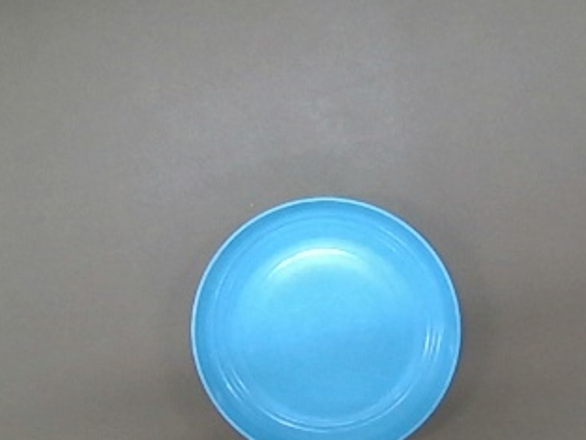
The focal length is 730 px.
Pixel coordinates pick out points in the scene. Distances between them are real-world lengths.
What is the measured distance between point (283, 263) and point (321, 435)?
13.3 centimetres

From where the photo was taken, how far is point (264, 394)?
1.797 feet

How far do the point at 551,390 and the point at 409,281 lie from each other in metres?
0.140

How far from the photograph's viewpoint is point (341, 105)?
1.813ft

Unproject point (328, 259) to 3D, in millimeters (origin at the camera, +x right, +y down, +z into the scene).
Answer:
(27, 30, 548)

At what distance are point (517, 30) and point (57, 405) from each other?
0.455 metres

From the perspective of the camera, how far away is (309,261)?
1.800 ft

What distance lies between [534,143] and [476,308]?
0.132 meters

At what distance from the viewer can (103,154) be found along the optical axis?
56.0cm

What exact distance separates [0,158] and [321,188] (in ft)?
0.811

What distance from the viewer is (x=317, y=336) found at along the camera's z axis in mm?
549

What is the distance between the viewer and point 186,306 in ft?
1.831

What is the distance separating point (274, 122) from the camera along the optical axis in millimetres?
555

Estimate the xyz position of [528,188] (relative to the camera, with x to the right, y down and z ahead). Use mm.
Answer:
(179, -24, 547)

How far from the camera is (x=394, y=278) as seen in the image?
545mm

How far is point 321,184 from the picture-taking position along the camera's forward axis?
553 mm

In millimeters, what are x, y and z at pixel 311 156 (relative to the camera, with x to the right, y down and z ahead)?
(14, -48, 554)

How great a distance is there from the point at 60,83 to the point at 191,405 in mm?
267
